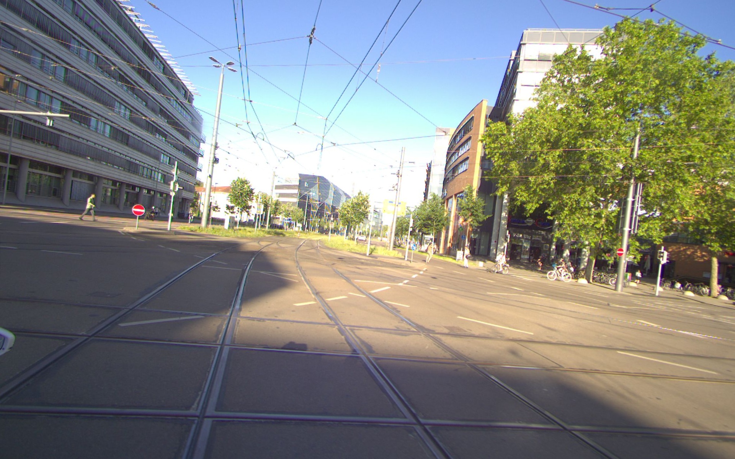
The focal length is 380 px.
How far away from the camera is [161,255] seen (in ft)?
39.1

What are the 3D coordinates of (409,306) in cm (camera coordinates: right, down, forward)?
(89, 143, 833)

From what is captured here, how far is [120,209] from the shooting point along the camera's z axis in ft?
173

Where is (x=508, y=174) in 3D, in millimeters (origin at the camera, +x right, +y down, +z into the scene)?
(12390, -5576, 33693)

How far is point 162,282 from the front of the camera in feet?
24.9

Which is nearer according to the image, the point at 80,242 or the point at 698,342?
the point at 698,342

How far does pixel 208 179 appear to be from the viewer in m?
32.7

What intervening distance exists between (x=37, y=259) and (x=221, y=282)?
399 centimetres

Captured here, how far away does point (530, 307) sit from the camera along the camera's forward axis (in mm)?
11020

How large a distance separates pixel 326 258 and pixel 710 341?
49.6ft

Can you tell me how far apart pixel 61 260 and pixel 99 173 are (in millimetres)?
45549

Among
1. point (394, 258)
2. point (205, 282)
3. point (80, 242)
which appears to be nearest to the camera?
point (205, 282)

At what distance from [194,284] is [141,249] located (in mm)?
6676

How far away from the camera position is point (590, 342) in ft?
23.3

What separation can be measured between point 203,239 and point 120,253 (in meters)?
12.2

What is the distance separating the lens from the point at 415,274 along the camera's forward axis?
16.7 metres

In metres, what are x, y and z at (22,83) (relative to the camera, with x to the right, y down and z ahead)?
(-30.80, -13.32, 33.53)

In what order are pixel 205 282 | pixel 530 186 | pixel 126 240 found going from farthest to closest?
pixel 530 186 > pixel 126 240 > pixel 205 282

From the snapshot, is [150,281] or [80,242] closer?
[150,281]

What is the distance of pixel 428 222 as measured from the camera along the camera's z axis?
170 feet

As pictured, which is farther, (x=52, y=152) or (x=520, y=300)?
(x=52, y=152)

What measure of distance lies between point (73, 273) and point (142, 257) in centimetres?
382

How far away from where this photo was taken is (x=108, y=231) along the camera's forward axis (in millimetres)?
18676
